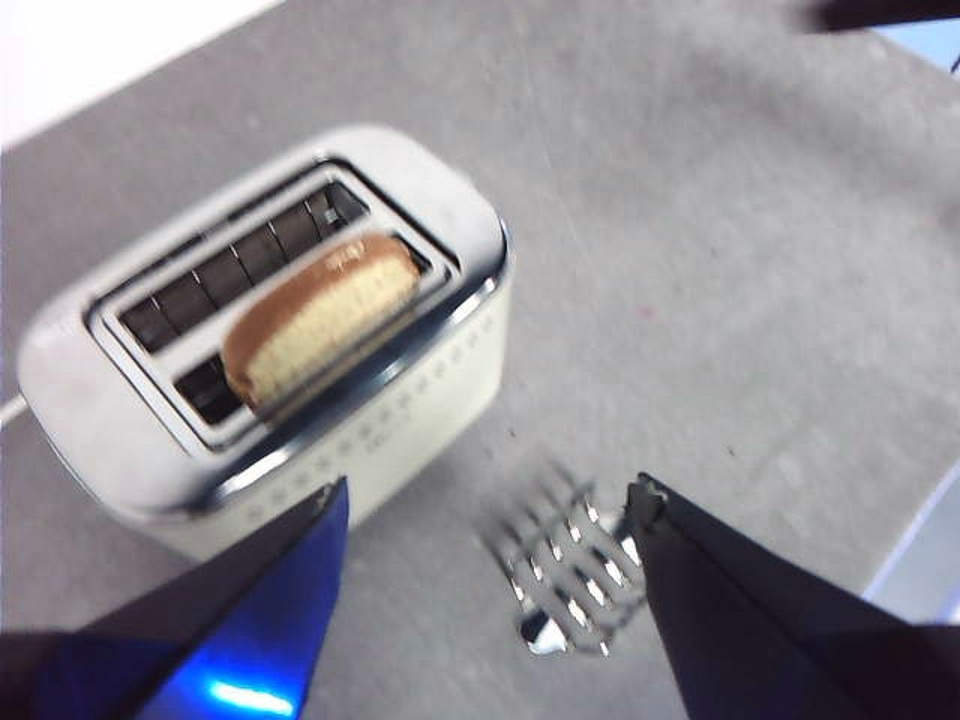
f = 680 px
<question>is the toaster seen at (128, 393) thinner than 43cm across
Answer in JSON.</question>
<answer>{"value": true}</answer>
